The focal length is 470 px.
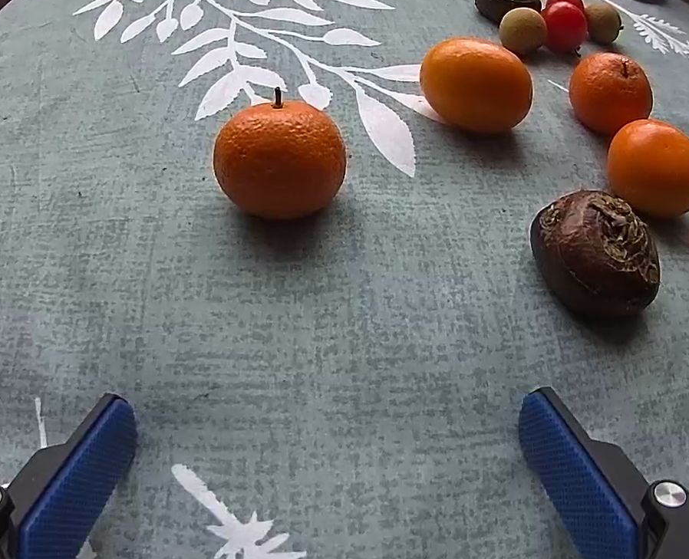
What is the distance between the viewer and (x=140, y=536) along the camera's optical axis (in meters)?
0.093

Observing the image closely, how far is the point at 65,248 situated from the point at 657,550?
0.573 feet

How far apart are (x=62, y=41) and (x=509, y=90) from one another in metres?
0.253

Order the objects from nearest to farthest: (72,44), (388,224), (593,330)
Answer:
(593,330)
(388,224)
(72,44)

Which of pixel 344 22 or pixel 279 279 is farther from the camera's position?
pixel 344 22

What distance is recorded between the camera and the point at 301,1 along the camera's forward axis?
0.248 metres

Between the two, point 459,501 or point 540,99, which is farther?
point 540,99

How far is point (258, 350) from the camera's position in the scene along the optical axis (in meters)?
0.122

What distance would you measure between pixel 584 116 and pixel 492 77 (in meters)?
0.056

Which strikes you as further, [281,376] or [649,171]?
[649,171]

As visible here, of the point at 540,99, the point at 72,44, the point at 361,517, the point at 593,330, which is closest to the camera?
the point at 361,517

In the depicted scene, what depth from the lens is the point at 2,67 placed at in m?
0.210

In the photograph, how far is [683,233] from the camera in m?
0.151

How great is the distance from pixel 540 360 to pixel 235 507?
0.088 meters

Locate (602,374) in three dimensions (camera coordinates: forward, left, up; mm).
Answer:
(118, -73, -27)

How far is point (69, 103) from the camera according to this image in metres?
0.188

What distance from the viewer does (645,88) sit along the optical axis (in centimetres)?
16.2

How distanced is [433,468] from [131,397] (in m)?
0.079

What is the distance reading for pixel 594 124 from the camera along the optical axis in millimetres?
179

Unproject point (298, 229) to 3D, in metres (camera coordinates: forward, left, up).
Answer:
(0.145, 0.014, 0.015)

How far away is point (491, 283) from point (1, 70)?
29.0 cm

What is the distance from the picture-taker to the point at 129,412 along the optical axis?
0.347ft

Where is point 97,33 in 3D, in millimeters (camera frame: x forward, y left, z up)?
(228, 148, 147)
